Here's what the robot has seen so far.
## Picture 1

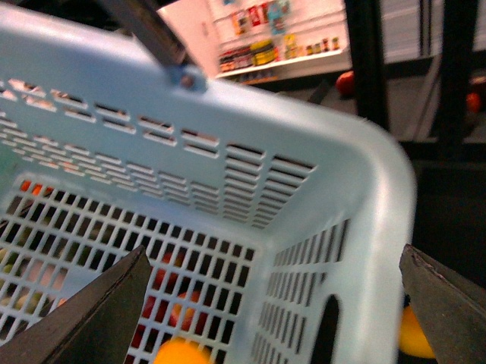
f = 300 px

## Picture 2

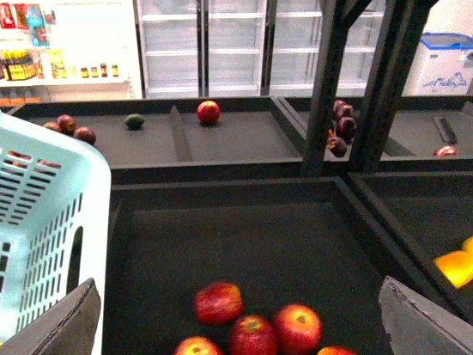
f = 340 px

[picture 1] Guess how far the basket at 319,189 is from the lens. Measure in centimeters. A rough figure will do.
20 cm
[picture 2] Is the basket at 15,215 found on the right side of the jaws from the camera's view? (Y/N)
N
